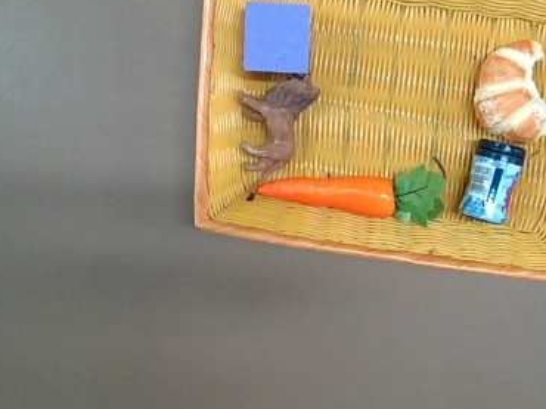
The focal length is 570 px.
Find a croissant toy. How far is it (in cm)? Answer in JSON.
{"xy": [514, 111], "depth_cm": 54.4}
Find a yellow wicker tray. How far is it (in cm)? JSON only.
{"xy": [408, 18], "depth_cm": 57.6}
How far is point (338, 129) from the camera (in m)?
0.600
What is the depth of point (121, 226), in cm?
62.6
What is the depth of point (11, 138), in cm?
61.5
